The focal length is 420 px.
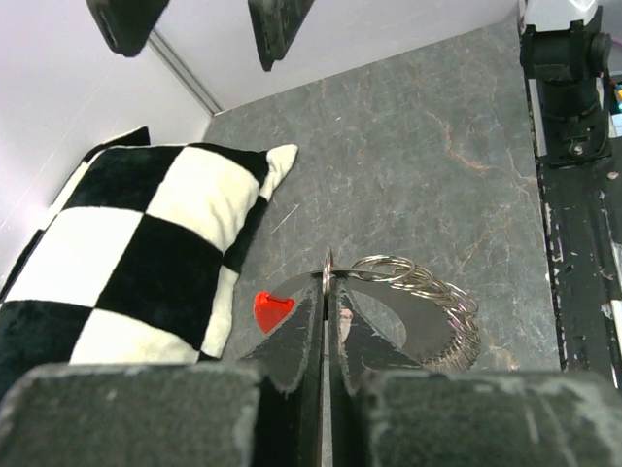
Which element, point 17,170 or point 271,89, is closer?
point 17,170

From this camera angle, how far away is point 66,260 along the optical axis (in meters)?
0.57

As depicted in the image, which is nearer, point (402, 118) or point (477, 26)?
point (402, 118)

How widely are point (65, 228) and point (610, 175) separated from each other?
2.361ft

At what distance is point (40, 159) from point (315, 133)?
48.1cm

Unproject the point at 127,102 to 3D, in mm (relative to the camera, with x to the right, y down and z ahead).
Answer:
(-380, -272, 891)

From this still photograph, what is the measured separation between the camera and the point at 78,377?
1.37 inches

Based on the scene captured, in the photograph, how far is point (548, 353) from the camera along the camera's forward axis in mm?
411

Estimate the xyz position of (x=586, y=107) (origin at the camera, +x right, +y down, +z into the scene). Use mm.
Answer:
(350, -160, 513)

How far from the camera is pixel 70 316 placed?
20.43 inches

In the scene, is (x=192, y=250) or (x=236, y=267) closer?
(x=192, y=250)

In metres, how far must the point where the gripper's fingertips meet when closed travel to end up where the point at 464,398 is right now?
0.12

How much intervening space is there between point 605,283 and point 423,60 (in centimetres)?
52.7

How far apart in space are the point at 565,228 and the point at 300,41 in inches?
26.07

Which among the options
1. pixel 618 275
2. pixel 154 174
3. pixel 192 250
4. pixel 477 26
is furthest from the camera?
pixel 477 26

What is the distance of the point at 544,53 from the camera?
460mm

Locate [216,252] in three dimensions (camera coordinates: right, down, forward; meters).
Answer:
(-0.143, 0.029, 0.647)

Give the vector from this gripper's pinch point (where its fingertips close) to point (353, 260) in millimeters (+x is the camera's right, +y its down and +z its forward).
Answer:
(55, 19, 450)

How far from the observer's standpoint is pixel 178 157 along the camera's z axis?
2.212 ft

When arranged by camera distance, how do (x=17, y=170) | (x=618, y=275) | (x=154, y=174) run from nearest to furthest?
(x=618, y=275) < (x=154, y=174) < (x=17, y=170)

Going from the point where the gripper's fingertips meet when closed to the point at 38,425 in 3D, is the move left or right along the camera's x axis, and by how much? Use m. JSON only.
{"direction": "left", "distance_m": 0.026}

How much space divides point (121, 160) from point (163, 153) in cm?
6.8

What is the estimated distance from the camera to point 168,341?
0.55 m

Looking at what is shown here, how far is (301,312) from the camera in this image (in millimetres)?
110

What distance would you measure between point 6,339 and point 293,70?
29.02 inches

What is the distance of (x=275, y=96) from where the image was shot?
0.97 m

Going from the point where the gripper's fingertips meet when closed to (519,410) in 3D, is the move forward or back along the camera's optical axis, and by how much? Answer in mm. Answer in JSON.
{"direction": "back", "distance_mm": 118}
